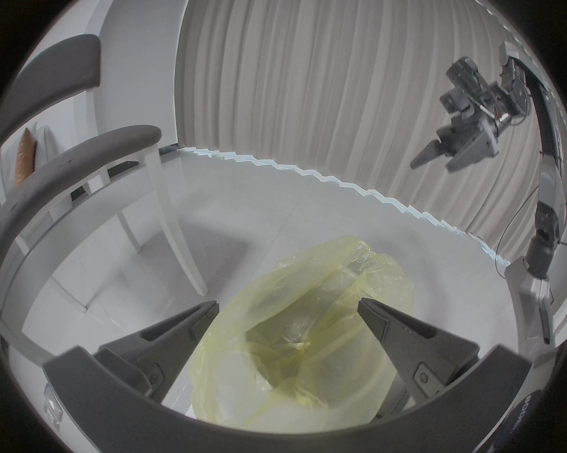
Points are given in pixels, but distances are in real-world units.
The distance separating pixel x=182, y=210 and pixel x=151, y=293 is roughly 46 cm.
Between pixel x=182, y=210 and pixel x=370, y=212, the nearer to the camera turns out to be pixel x=182, y=210.
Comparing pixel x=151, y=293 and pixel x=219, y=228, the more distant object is pixel x=219, y=228.
